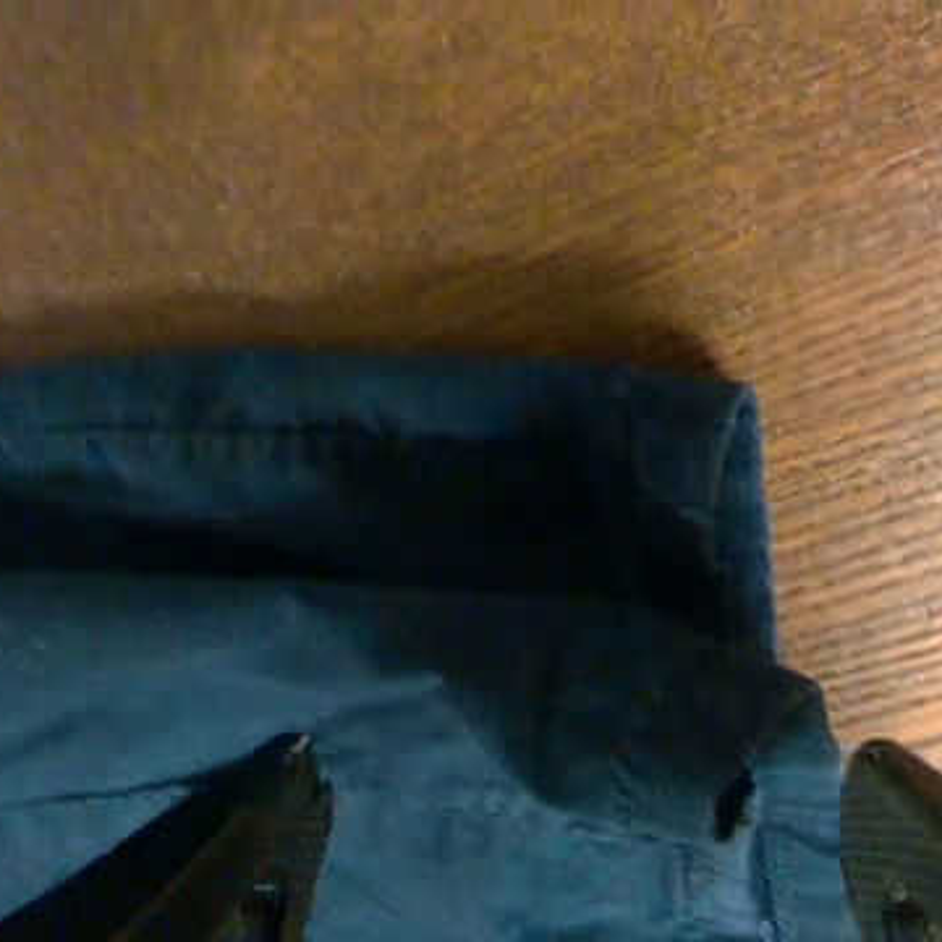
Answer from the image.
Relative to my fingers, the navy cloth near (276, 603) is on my left.
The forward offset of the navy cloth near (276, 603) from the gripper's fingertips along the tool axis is 3.0 cm.
